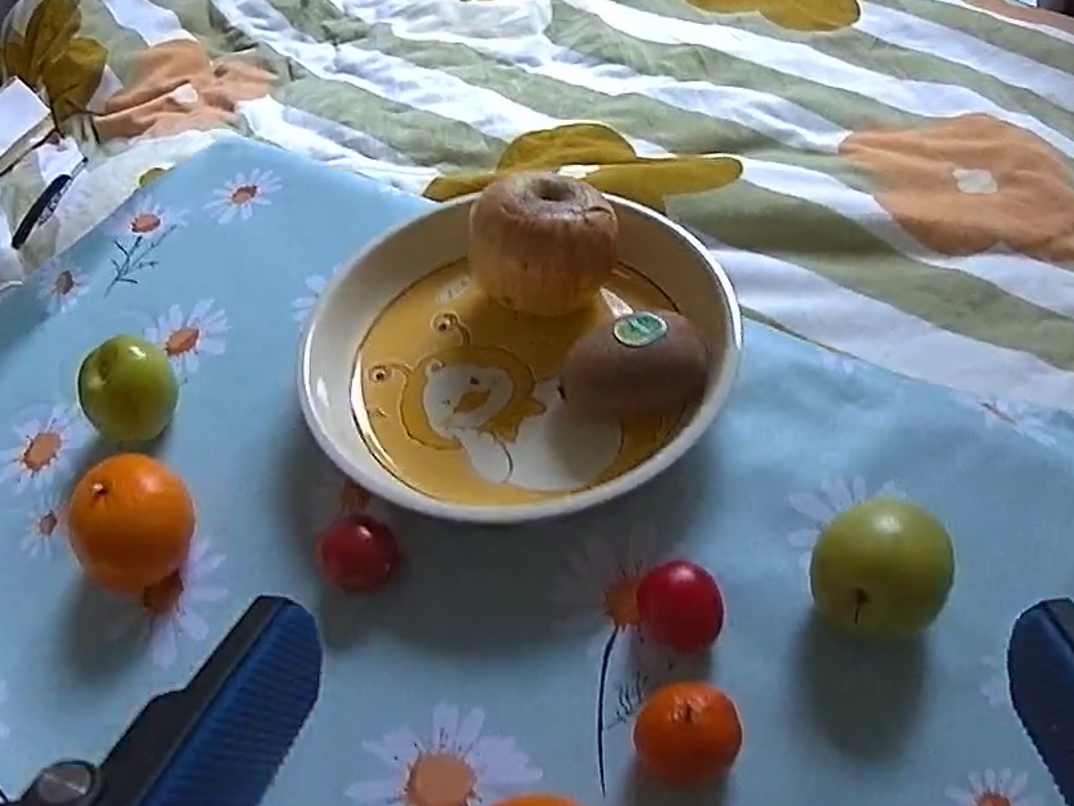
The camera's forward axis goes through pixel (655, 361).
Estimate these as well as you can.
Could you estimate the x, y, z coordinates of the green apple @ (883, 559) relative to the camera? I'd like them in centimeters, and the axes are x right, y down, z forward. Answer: [7.9, 6.4, 27.7]
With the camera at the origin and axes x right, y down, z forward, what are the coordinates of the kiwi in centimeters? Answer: [-0.8, -0.5, 33.9]
